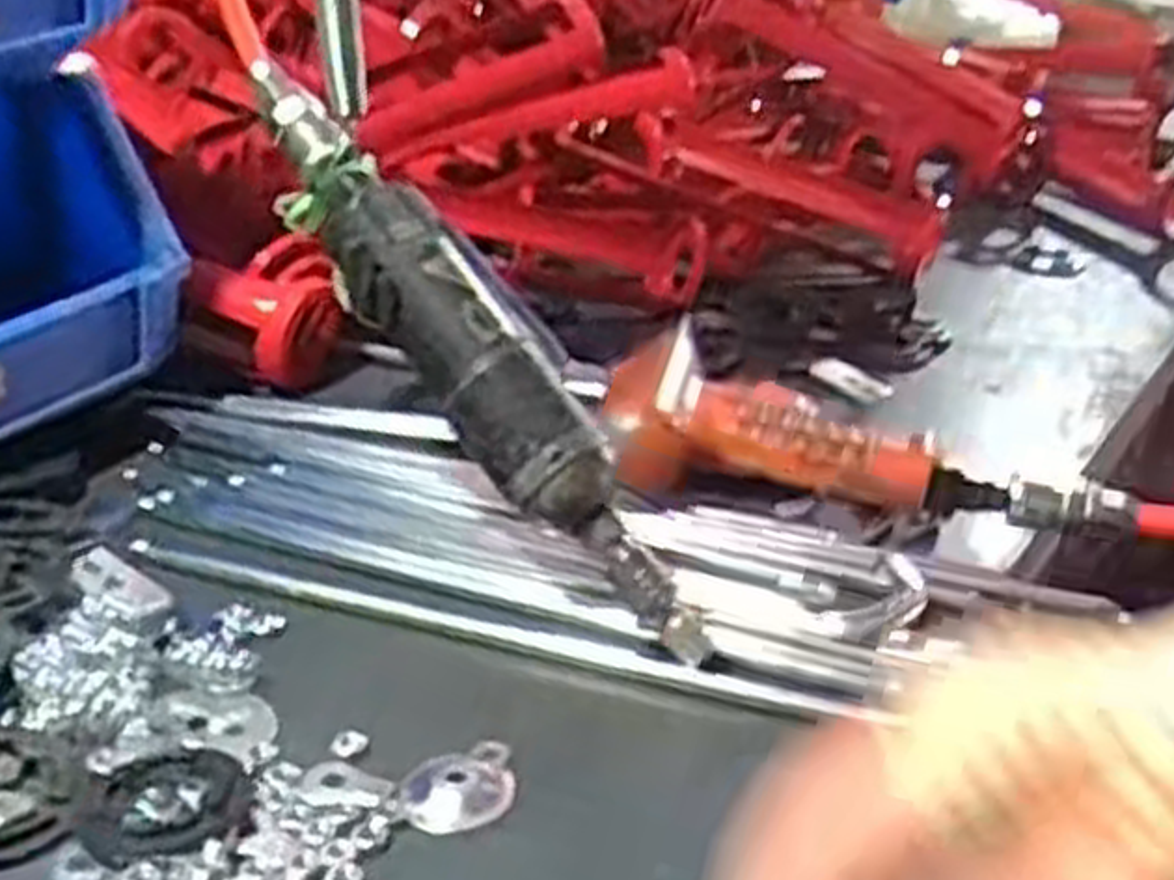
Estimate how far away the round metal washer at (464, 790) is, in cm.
44.1
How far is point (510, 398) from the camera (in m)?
0.503
